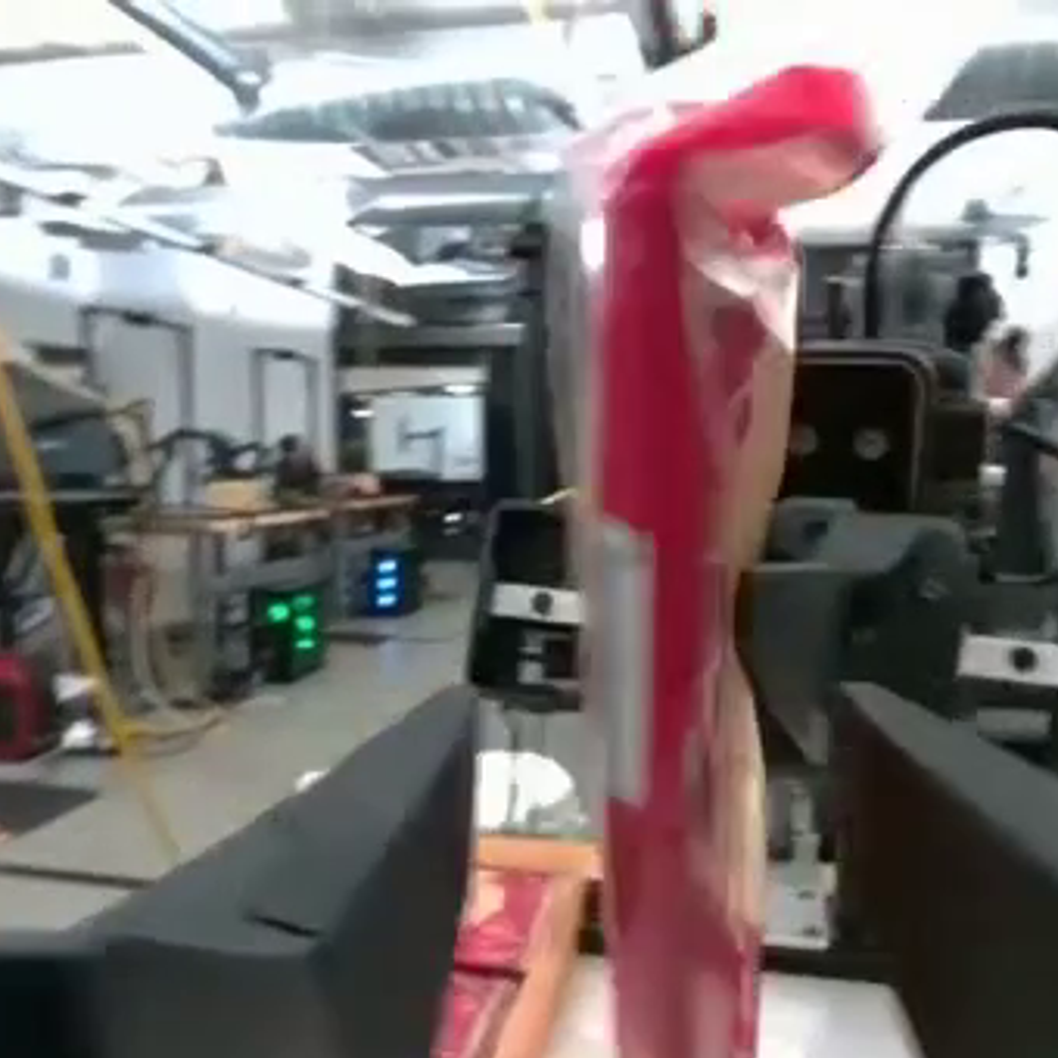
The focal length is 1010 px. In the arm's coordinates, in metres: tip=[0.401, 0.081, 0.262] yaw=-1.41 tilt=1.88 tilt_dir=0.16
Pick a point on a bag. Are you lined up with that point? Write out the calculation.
Bag: at (683, 592)
Spot straight below the gripper: (655, 810)
Offset right in the image ≈ 0.003 m
Offset up in the image ≈ -0.010 m (as if seen from straight overhead; perspective puts the point's pixel above the landing spot)
Image right, in the arm's axes = (cos(yaw), sin(yaw)) = (cos(-1.41), sin(-1.41)) = (0.160, -0.987)
Image up, in the arm's axes = (-sin(yaw), cos(yaw)) = (0.987, 0.160)
Move = offset right · image right + offset up · image up = 0.003 · (0.160, -0.987) + (-0.010) · (0.987, 0.160) = (-0.009, -0.005) m
New position = tip + move = (0.401, 0.081) + (-0.009, -0.005) = (0.392, 0.076) m
Distance to move = √((-0.009)² + (-0.005)²) = 0.010 m
Lined up (within 0.02 m)? 0.010 < 0.02, so yes
